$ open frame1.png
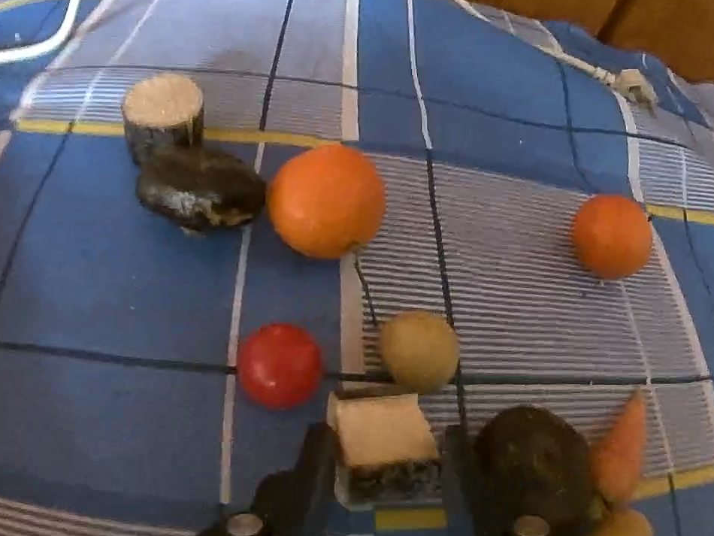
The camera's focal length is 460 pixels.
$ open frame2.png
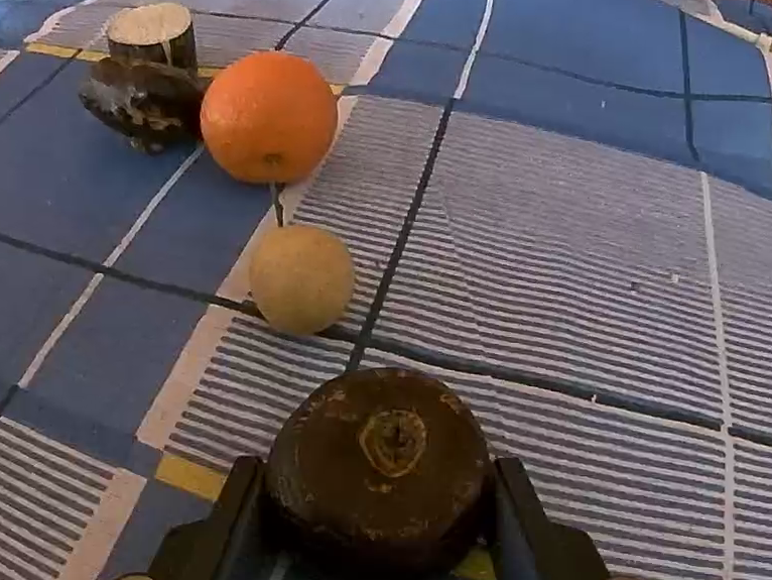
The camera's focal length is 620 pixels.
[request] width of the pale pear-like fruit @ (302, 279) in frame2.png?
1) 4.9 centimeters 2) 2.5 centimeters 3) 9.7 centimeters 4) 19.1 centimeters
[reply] 2
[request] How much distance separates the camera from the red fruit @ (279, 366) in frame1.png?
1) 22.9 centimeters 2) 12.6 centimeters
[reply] 2
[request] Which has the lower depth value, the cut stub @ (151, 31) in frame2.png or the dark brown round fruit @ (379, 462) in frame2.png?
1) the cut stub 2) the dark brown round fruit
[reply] 2
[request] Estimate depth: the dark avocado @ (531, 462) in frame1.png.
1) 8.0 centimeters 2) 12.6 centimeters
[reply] 2
